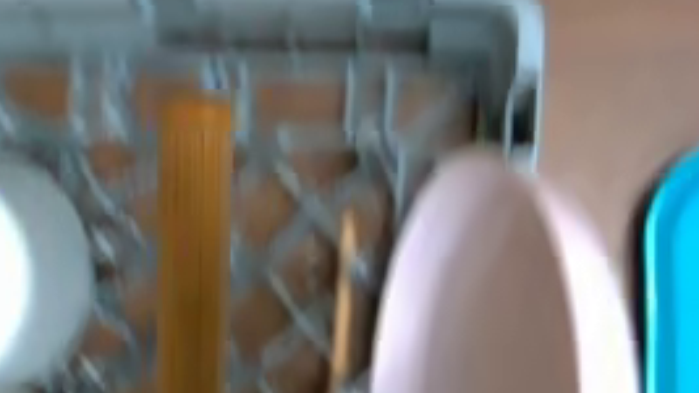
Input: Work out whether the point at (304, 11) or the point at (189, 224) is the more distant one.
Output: point at (304, 11)
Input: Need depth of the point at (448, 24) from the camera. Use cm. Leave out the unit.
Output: 37.6
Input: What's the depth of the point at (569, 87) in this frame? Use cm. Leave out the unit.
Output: 43.5
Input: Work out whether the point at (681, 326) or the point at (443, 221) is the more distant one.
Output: point at (681, 326)
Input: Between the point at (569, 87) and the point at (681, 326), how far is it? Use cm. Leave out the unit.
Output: 12.1
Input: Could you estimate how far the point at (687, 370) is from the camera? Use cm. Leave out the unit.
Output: 41.3
